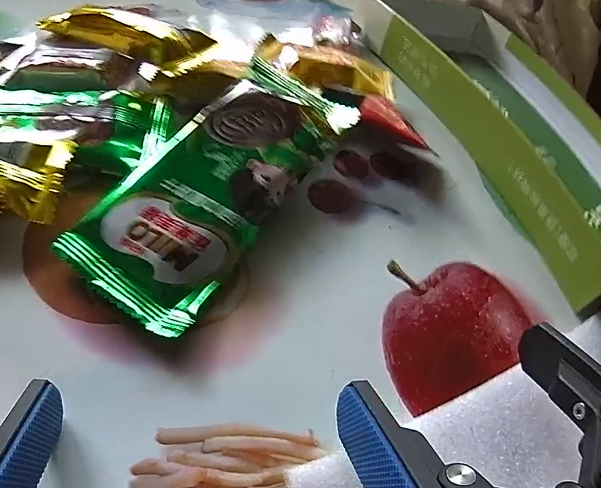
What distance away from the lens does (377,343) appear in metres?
0.149

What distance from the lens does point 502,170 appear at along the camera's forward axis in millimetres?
217

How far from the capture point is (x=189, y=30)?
18.2 cm

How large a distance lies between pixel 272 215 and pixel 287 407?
0.074 metres

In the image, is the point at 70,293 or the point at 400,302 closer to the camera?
the point at 70,293

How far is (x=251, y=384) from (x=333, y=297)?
0.146 ft

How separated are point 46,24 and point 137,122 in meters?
0.127

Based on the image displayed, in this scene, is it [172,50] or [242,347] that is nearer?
[242,347]

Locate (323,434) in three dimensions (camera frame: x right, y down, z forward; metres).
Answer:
(0.009, 0.058, 0.124)

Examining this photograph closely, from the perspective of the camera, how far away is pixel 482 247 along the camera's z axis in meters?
0.195

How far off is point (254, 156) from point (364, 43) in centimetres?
19.1

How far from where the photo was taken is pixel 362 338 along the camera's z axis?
0.486 ft

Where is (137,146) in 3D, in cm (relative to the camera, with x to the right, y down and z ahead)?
(-6.3, -4.0, 16.1)

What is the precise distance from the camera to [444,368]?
150 millimetres

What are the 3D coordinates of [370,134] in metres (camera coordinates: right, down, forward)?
(0.038, -0.056, 0.219)

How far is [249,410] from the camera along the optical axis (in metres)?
0.123

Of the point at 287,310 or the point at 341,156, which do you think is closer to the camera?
the point at 287,310

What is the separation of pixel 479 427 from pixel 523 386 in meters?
0.031

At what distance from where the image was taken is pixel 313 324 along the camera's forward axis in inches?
5.75

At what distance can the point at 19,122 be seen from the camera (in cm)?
14.8

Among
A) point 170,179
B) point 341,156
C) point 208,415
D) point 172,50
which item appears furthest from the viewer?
point 341,156

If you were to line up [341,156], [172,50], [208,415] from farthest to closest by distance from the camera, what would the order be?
[341,156] > [172,50] > [208,415]

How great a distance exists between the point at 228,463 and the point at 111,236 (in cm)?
8.1
